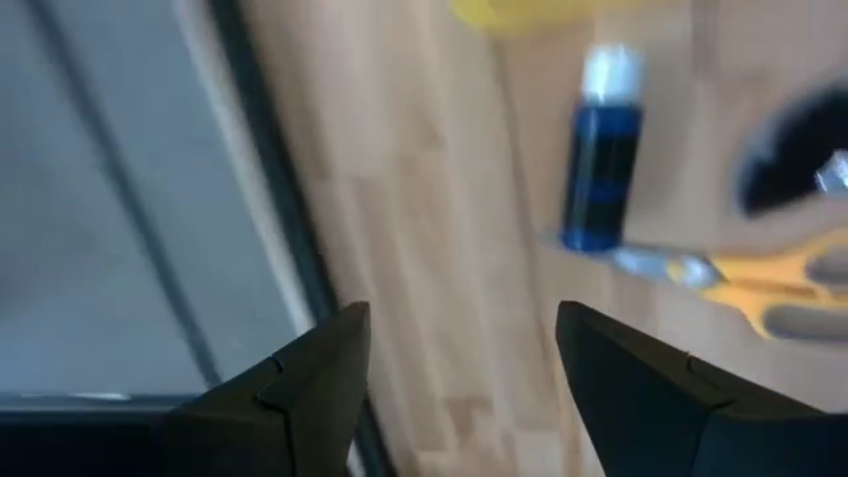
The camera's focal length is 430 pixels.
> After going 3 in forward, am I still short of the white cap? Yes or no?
Yes
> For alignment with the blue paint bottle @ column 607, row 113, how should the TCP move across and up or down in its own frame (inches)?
Correction is 3.0 in to the right and 1.7 in up.
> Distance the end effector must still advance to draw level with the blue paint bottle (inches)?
Still 4.6 in.
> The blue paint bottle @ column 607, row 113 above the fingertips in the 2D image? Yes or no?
Yes.
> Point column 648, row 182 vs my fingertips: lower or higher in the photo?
In the photo, point column 648, row 182 appears higher than the fingertips.
